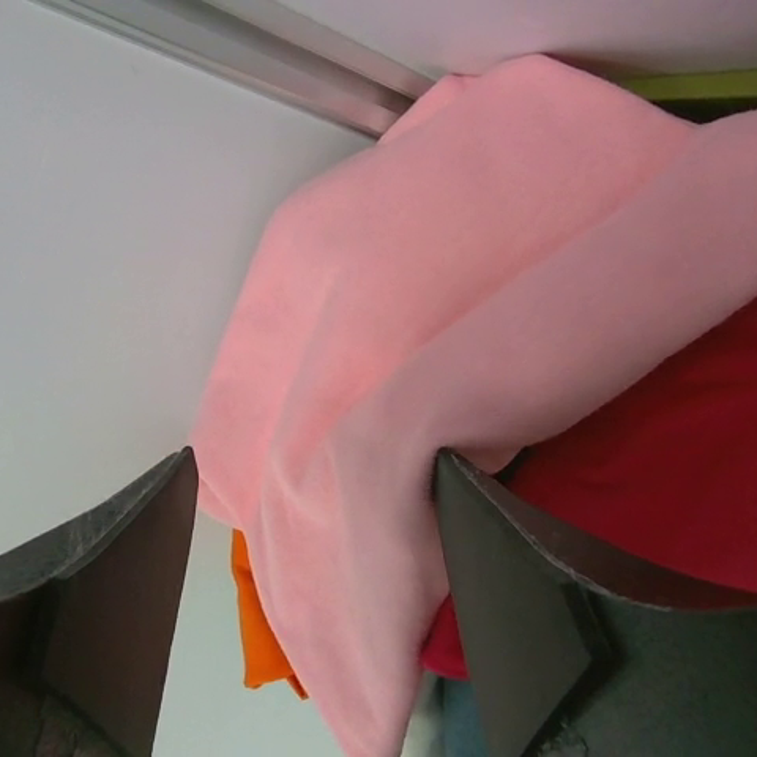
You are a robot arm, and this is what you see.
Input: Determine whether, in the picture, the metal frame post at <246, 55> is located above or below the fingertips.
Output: Above.
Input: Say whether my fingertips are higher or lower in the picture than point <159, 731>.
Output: Higher.
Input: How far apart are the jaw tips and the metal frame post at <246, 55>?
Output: 18.5 cm.
